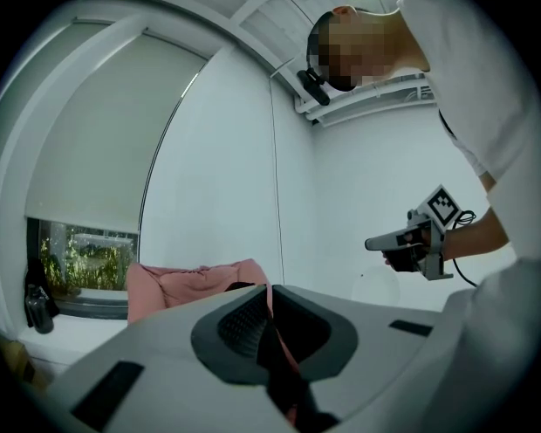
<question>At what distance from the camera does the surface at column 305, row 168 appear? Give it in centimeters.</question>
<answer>138.2 centimetres.</answer>
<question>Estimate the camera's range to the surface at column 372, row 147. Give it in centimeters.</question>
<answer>114.4 centimetres.</answer>
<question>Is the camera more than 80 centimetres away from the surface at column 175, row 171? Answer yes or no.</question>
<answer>No.</answer>
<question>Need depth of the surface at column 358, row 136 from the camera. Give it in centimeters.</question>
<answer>125.2 centimetres.</answer>
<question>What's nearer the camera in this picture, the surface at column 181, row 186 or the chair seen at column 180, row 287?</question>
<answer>The chair seen at column 180, row 287.</answer>
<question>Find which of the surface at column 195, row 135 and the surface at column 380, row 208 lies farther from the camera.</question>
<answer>The surface at column 380, row 208.</answer>
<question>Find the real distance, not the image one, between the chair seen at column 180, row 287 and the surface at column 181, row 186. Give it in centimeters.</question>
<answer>42.9 centimetres.</answer>
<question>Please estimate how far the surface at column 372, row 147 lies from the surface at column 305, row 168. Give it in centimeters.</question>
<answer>79.3 centimetres.</answer>
